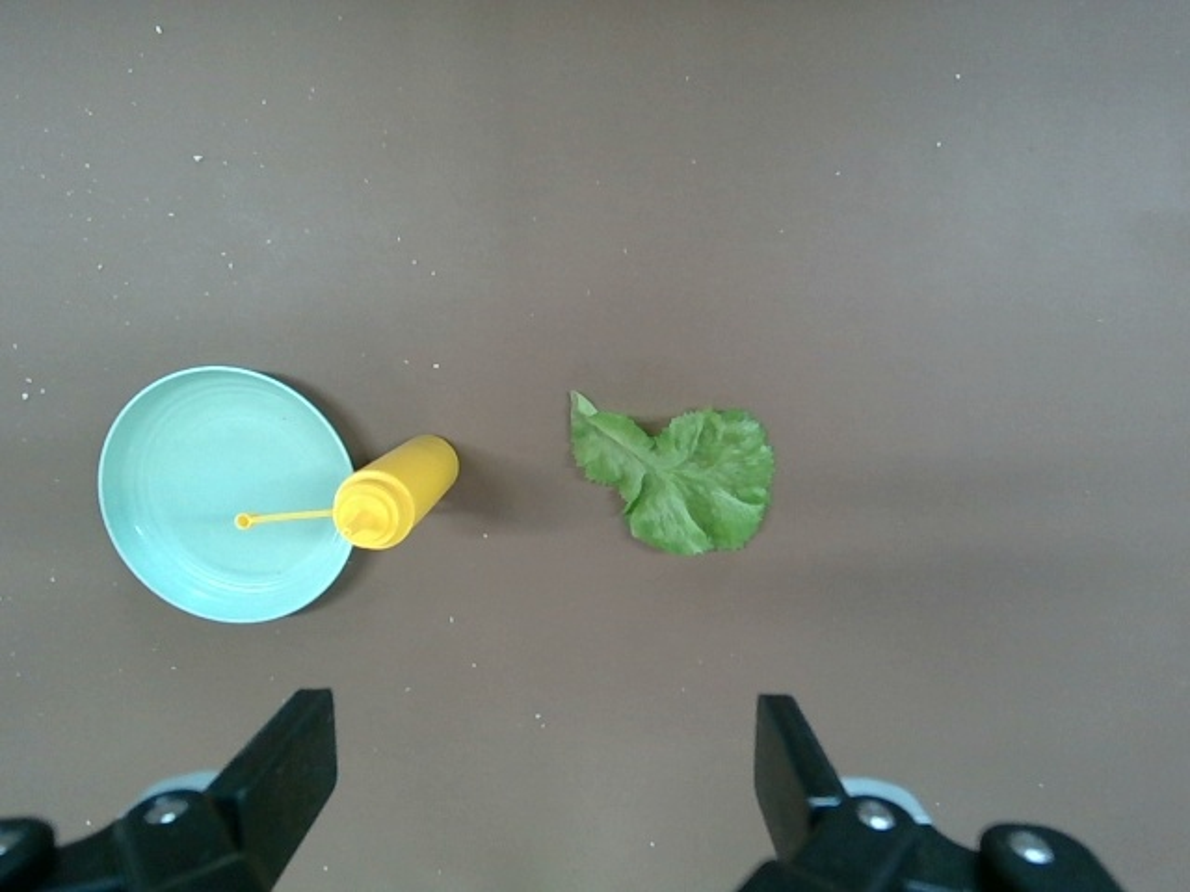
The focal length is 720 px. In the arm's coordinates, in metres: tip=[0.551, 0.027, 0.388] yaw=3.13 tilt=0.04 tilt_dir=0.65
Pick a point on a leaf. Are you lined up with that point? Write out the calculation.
Leaf: pixel (696, 482)
Spot straight below the gripper: (598, 455)
Offset right in the image ~ 0.073 m
Offset up in the image ~ -0.020 m
Image right, in the arm's axes = (cos(yaw), sin(yaw)) = (cos(3.13), sin(3.13)) = (-1.000, 0.012)
Image up, in the arm's axes = (-sin(yaw), cos(yaw)) = (-0.012, -1.000)
Move = offset right * image right + offset up * image up = 0.073 * (-1.000, 0.012) + (-0.020) * (-0.012, -1.000) = (-0.073, 0.021) m
Goal = tip + move = (0.551, 0.027) + (-0.073, 0.021) = (0.478, 0.048) m
Length of the move = sqrt((-0.073)**2 + 0.021**2) = 0.076 m
Lined up (within 0.02 m)? 0.076 >= 0.02, so no
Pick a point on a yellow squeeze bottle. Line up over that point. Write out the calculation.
Yellow squeeze bottle: pixel (391, 493)
Spot straight below the gripper: (598, 455)
Offset right in the image ~ -0.112 m
Offset up in the image ~ 0.002 m
Image right, in the arm's axes = (cos(yaw), sin(yaw)) = (cos(3.13), sin(3.13)) = (-1.000, 0.012)
Image up, in the arm's axes = (-sin(yaw), cos(yaw)) = (-0.012, -1.000)
Move = offset right * image right + offset up * image up = -0.112 * (-1.000, 0.012) + 0.002 * (-0.012, -1.000) = (0.112, -0.003) m
Goal = tip + move = (0.551, 0.027) + (0.112, -0.003) = (0.663, 0.024) m
Length of the move = sqrt(0.112**2 + (-0.003)**2) = 0.112 m
Lined up before the move (within 0.02 m)? 0.112 >= 0.02, so no
